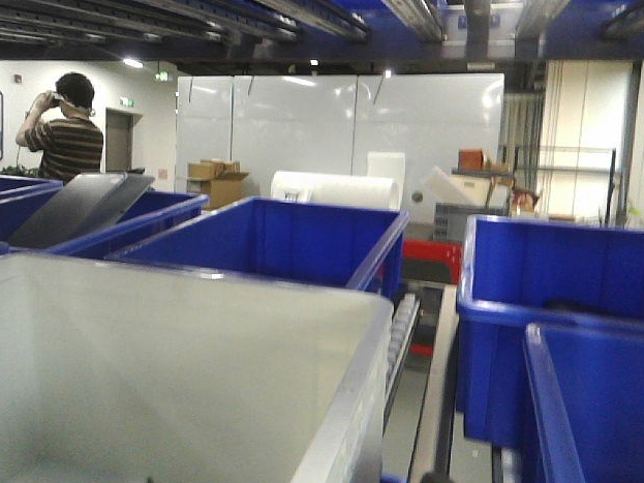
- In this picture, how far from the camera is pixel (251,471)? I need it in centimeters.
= 47
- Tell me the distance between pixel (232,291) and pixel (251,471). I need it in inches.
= 7
